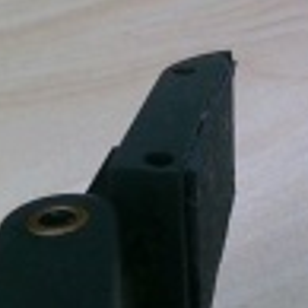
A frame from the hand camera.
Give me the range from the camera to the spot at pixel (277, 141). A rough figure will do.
Approximately 18cm
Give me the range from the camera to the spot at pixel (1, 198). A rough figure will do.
Approximately 19cm
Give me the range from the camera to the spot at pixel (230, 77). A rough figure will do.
Approximately 11cm
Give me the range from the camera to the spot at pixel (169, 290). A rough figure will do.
Approximately 8cm
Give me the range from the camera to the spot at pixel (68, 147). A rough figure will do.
Approximately 20cm
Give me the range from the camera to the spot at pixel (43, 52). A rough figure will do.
Approximately 22cm
